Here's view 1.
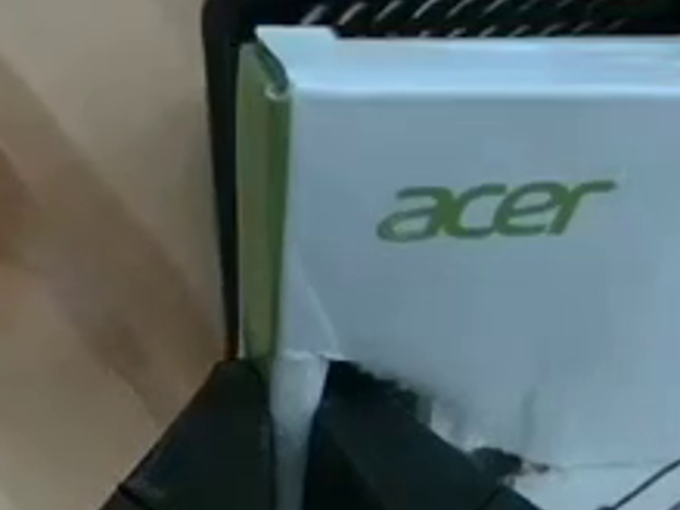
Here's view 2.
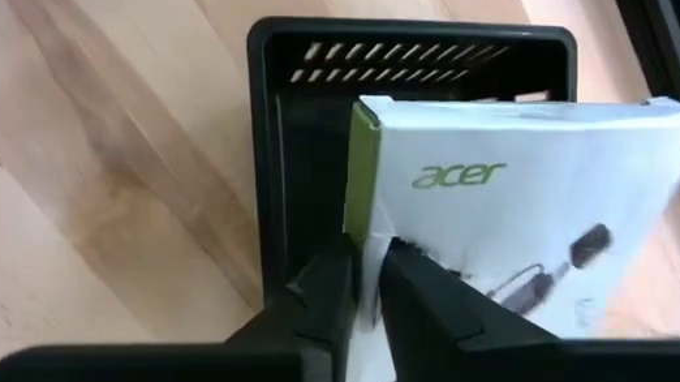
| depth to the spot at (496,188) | 10.0 cm |
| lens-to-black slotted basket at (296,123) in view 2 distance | 17.5 cm |
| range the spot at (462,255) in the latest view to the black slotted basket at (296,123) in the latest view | 9.4 cm |
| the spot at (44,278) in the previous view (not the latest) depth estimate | 21.0 cm |
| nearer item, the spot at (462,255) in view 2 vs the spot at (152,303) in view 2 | The spot at (462,255) in view 2 |
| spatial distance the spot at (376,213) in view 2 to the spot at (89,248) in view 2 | 11.9 cm |
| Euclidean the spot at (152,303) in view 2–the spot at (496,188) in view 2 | 13.5 cm |
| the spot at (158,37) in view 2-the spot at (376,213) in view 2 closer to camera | The spot at (376,213) in view 2 |
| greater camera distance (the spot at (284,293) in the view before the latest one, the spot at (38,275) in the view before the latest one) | The spot at (38,275) in the view before the latest one |
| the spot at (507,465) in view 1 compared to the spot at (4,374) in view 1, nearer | The spot at (507,465) in view 1 |
